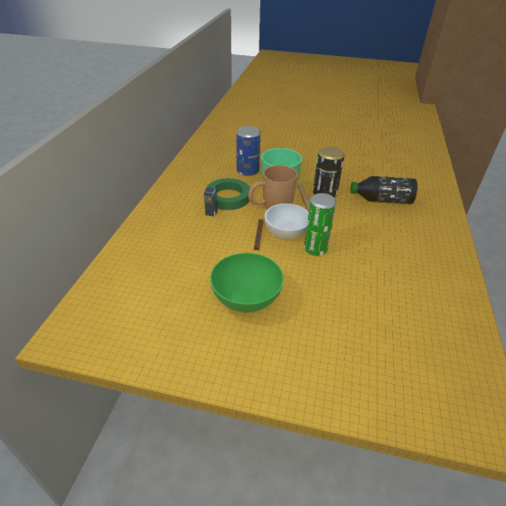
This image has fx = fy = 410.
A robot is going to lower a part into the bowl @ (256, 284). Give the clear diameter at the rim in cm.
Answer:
13.1
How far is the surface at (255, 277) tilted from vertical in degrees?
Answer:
43
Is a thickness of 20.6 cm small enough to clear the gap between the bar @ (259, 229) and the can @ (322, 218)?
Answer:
No.
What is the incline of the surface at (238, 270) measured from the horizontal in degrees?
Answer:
55
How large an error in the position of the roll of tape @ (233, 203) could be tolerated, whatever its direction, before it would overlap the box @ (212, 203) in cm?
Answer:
0.9
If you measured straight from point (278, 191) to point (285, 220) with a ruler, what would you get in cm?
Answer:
7.2
